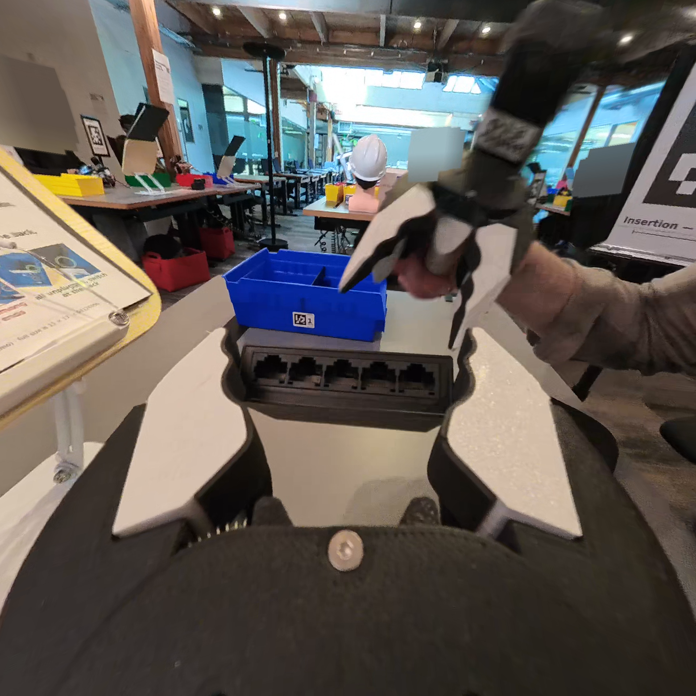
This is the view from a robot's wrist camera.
estimated depth of the surface at x=140, y=193 (cm):
216
depth at the surface at x=361, y=193 (cm):
172
the surface at x=45, y=247 distance from viewpoint (cm):
21
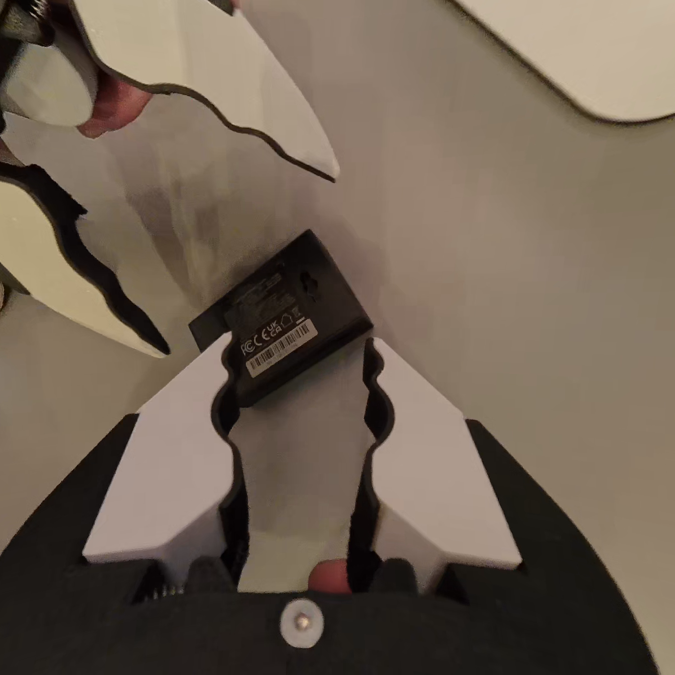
estimated depth of the surface at x=74, y=418 (cm):
24
depth at the surface at x=375, y=66 (cm):
21
the surface at x=255, y=23 distance from viewpoint (cm):
24
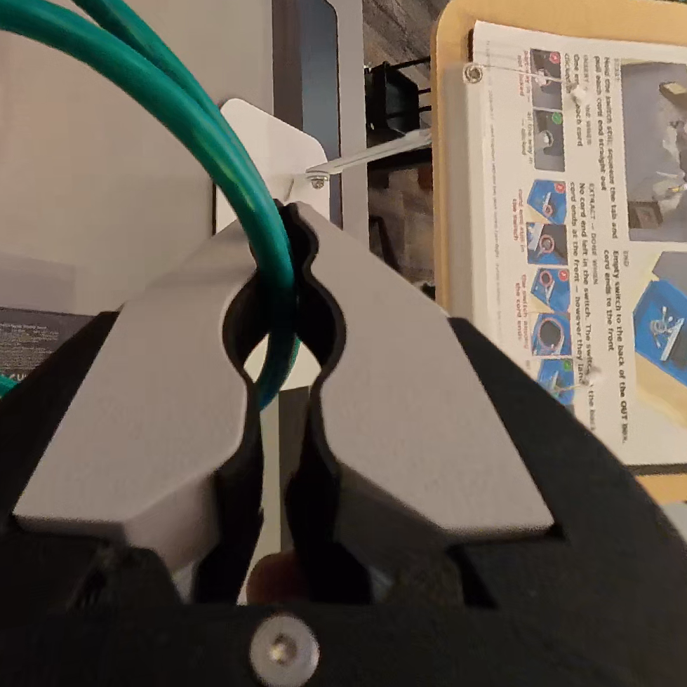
estimated depth of the surface at x=532, y=203 (cm):
37
depth at the surface at x=178, y=271 (cm):
10
the surface at x=78, y=538 distance from viewpoint (cm):
6
